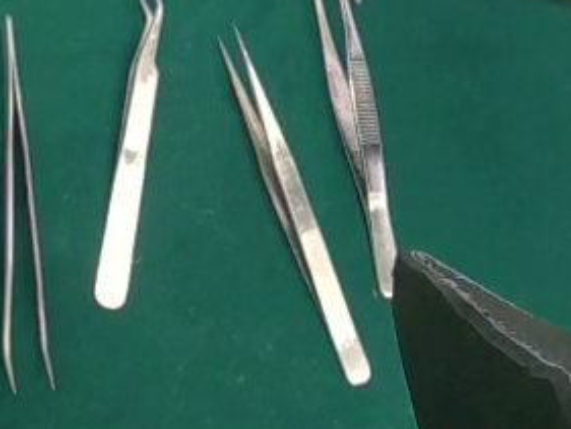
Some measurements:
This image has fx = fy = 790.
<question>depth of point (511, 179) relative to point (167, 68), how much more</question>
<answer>67 mm</answer>
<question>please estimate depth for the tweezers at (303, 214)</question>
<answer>287 mm</answer>
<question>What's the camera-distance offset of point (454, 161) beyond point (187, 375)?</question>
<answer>86 mm</answer>
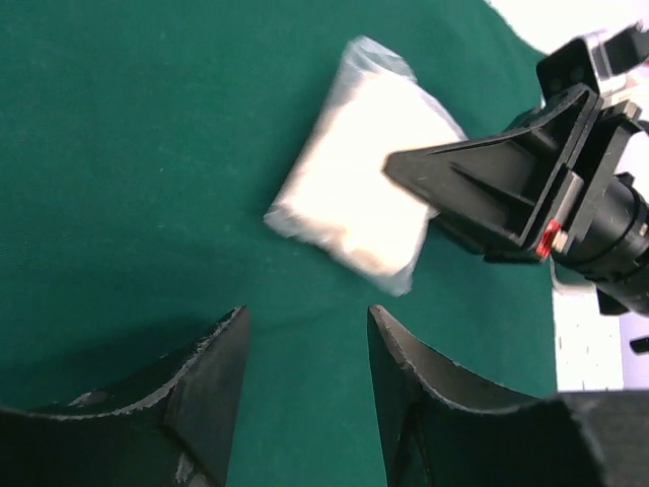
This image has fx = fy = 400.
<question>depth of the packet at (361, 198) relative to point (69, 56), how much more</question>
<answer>51 mm</answer>
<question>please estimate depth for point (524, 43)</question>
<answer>434 mm</answer>
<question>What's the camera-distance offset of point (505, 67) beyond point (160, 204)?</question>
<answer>241 mm</answer>
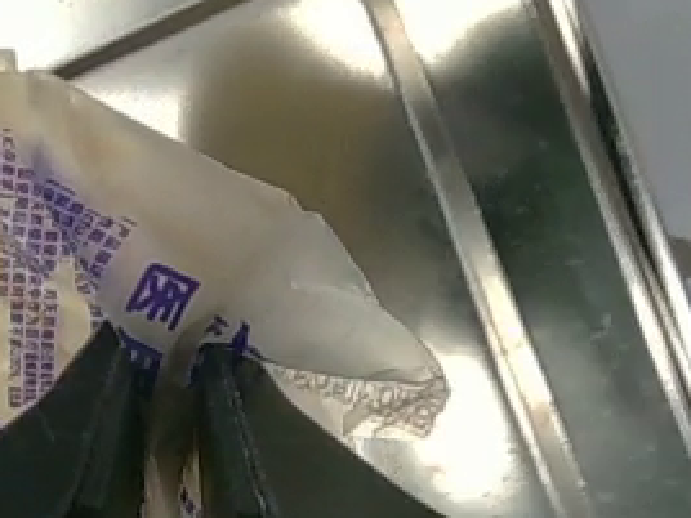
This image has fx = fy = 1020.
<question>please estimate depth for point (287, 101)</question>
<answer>209 mm</answer>
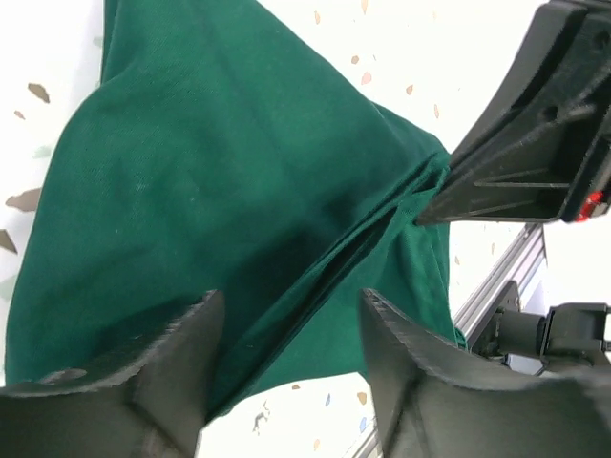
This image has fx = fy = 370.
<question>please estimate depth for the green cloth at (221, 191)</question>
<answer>169 mm</answer>
